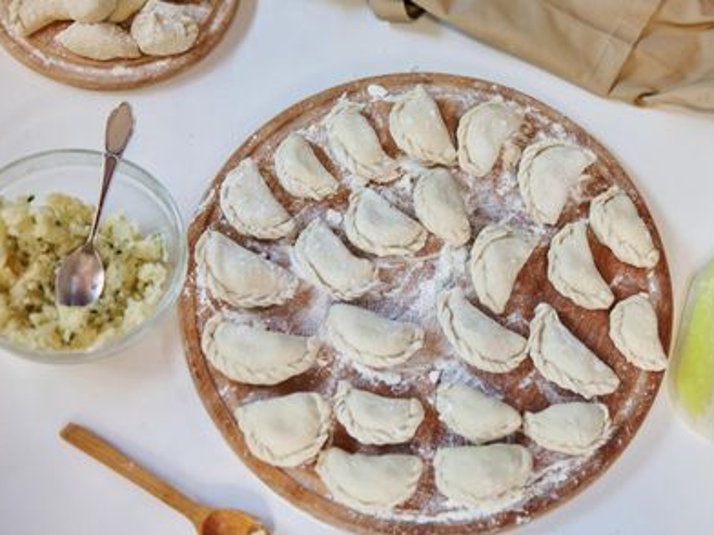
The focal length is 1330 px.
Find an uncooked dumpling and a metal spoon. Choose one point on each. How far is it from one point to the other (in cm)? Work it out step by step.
Uncooked dumpling: pixel (255, 352), depth ~ 92.4 cm
Metal spoon: pixel (86, 257), depth ~ 91.9 cm
Gap in the image plane ~ 13.3 cm
Depth gap = 92.4 - 91.9 = 0.5 cm
Straight-line distance = sqrt(gap in the image plane**2 + depth gap**2) = sqrt(13.3**2 + 0.5**2) = 13.3 cm
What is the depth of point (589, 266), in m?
0.98
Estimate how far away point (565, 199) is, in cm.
101.1
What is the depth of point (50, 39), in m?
1.01
